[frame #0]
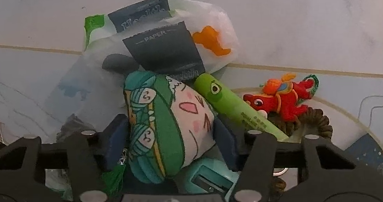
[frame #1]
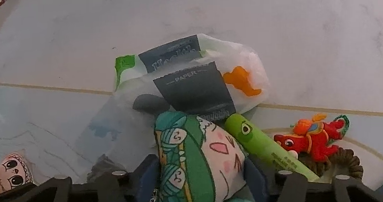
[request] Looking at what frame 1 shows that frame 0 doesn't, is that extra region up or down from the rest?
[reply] up
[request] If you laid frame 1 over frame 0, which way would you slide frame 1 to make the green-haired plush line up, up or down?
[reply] up
